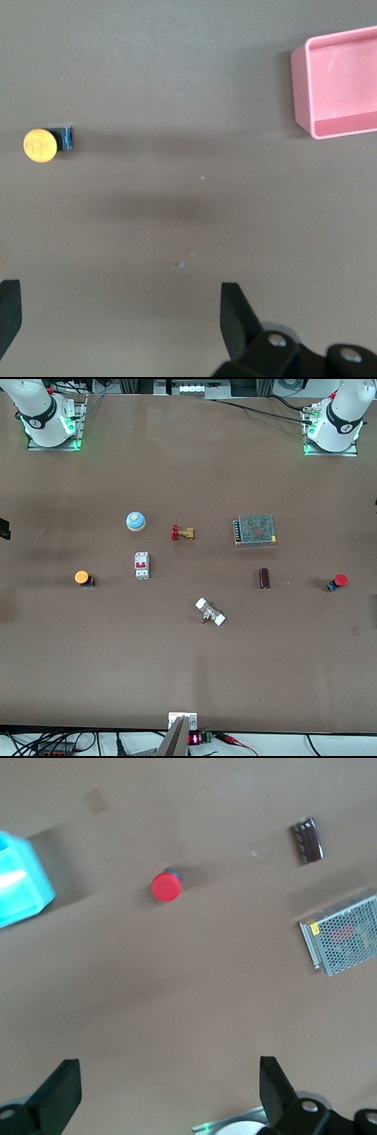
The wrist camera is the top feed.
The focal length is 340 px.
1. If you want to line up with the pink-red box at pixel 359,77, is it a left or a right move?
Right.
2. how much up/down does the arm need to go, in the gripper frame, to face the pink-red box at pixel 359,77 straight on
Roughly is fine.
14 cm up.
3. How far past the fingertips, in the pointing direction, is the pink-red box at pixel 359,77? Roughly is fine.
27 cm.
